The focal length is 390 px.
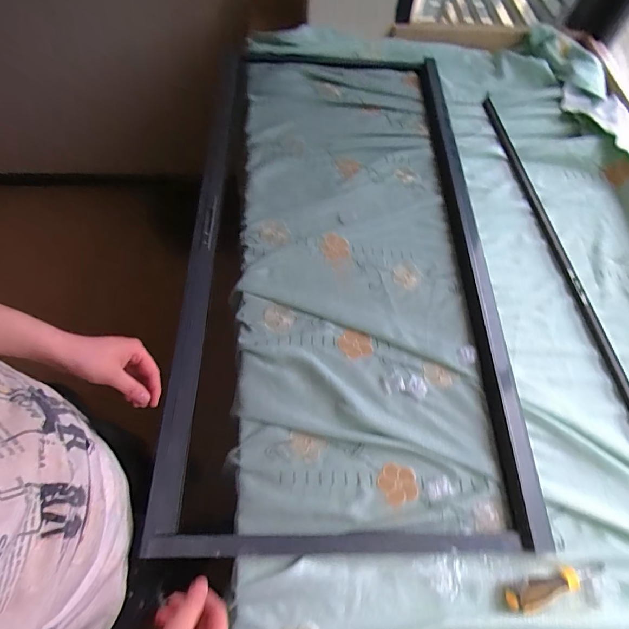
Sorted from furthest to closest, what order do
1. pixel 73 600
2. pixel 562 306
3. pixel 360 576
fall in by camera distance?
1. pixel 562 306
2. pixel 360 576
3. pixel 73 600

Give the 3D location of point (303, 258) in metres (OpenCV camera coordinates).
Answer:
(-0.021, -0.112, 0.786)

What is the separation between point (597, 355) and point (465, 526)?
1.339ft

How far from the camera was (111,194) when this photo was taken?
153.7 cm

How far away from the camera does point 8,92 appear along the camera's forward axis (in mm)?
1157

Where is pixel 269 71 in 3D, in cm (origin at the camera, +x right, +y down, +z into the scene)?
(-11.8, -63.2, 102.7)

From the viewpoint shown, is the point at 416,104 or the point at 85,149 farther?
the point at 85,149

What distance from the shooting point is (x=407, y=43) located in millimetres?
1081

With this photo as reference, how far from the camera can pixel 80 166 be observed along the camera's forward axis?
1.39m

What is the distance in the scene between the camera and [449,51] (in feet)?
3.58

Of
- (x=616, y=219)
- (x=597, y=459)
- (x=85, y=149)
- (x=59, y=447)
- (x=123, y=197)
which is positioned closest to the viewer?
(x=59, y=447)

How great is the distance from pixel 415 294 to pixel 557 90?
30.48 inches

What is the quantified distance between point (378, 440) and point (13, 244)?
1.66 metres

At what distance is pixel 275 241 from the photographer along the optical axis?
81.3 cm

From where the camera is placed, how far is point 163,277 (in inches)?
65.01

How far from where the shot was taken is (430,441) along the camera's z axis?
638 mm

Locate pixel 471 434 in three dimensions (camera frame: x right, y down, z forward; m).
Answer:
(0.261, 0.199, 0.655)

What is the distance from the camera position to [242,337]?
71.4 centimetres

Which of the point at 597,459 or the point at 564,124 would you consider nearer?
the point at 597,459

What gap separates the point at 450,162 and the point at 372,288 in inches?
15.64

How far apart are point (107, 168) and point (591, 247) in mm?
1473

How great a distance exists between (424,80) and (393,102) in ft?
0.33

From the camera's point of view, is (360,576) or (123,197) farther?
(123,197)
